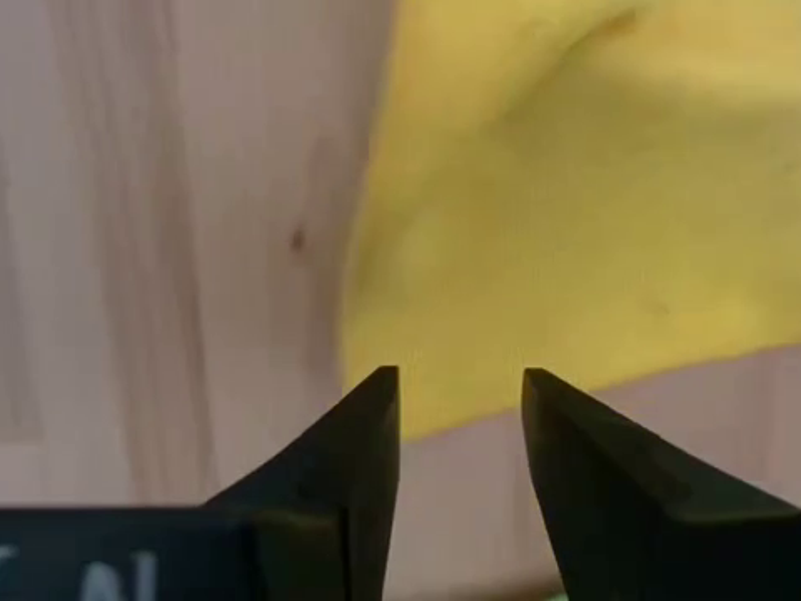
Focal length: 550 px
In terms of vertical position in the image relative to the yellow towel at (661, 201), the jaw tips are further down.
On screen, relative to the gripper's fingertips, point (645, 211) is higher.
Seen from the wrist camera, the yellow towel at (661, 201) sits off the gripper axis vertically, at 2.5 cm up.
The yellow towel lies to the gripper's right.
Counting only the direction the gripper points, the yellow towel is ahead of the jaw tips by 7.7 cm.
